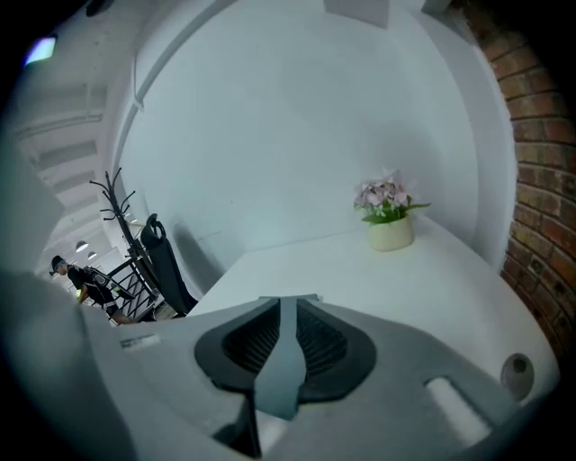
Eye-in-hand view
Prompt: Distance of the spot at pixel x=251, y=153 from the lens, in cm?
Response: 48.5 centimetres

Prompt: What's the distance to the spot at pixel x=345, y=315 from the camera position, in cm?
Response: 7.4 centimetres

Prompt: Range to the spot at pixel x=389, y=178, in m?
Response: 0.285 metres

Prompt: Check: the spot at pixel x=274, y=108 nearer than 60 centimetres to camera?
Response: yes

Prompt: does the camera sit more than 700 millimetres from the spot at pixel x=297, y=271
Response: no

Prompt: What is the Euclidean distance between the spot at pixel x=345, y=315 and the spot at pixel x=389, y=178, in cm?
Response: 35.4 centimetres

